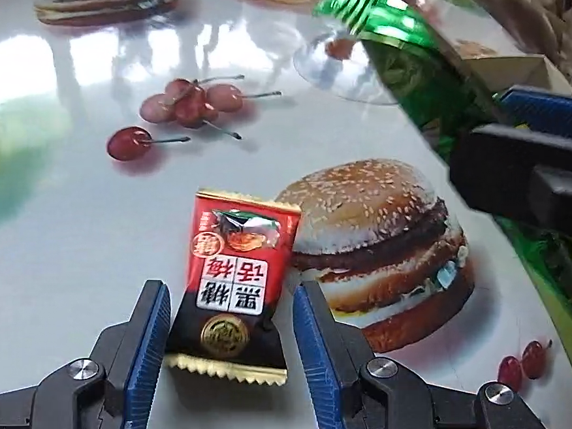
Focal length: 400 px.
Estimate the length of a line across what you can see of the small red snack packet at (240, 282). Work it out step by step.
Physical size ~ 5.7 cm
Edges: (223, 377), (256, 199)
Size in the image = sqrt((256 - 223)**2 + (377 - 199)**2) = 181 px
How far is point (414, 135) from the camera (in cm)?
19.5
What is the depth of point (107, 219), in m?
0.142
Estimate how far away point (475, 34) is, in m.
0.287
